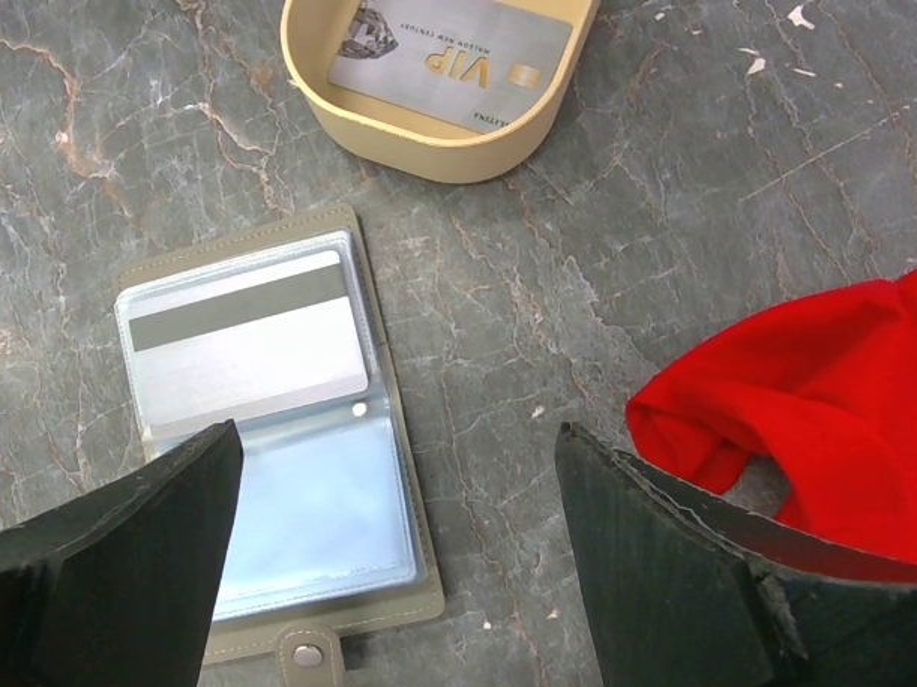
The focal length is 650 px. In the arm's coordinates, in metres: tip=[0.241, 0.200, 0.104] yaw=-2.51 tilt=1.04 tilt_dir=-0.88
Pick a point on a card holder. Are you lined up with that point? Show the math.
Card holder: pixel (245, 311)
Spot straight below the gripper: (424, 444)
Offset right in the picture ≈ -0.066 m
Offset up in the picture ≈ 0.049 m
Picture right, in the arm's axes = (cos(yaw), sin(yaw)) = (cos(-2.51), sin(-2.51)) = (-0.807, -0.590)
Picture up, in the arm's axes = (-sin(yaw), cos(yaw)) = (0.590, -0.807)
Move = offset right · picture right + offset up · picture up = -0.066 · (-0.807, -0.590) + 0.049 · (0.590, -0.807) = (0.082, -0.001) m
Goal = tip + move = (0.241, 0.200) + (0.082, -0.001) = (0.323, 0.199) m
Distance to move = √(0.082² + (-0.001)²) = 0.082 m
Lined up (within 0.02 m)? 0.082 ≥ 0.02, so no
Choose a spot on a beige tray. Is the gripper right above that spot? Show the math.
Beige tray: pixel (447, 153)
Spot straight below the gripper: (424, 444)
Offset right in the picture ≈ 0.011 m
Offset up in the picture ≈ 0.096 m
Picture right, in the arm's axes = (cos(yaw), sin(yaw)) = (cos(-2.51), sin(-2.51)) = (-0.807, -0.590)
Picture up, in the arm's axes = (-sin(yaw), cos(yaw)) = (0.590, -0.807)
Move = offset right · picture right + offset up · picture up = 0.011 · (-0.807, -0.590) + 0.096 · (0.590, -0.807) = (0.048, -0.084) m
Goal = tip + move = (0.241, 0.200) + (0.048, -0.084) = (0.289, 0.116) m
Distance to move = √(0.048² + (-0.084)²) = 0.097 m
Lined up (within 0.02 m)? 0.097 ≥ 0.02, so no
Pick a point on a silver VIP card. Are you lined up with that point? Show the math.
Silver VIP card: pixel (452, 59)
Spot straight below the gripper: (424, 444)
Offset right in the picture ≈ 0.013 m
Offset up in the picture ≈ 0.152 m
Picture right, in the arm's axes = (cos(yaw), sin(yaw)) = (cos(-2.51), sin(-2.51)) = (-0.807, -0.590)
Picture up, in the arm's axes = (-sin(yaw), cos(yaw)) = (0.590, -0.807)
Move = offset right · picture right + offset up · picture up = 0.013 · (-0.807, -0.590) + 0.152 · (0.590, -0.807) = (0.079, -0.130) m
Goal = tip + move = (0.241, 0.200) + (0.079, -0.130) = (0.320, 0.070) m
Distance to move = √(0.079² + (-0.130)²) = 0.152 m
Lined up (within 0.02 m)? 0.152 ≥ 0.02, so no
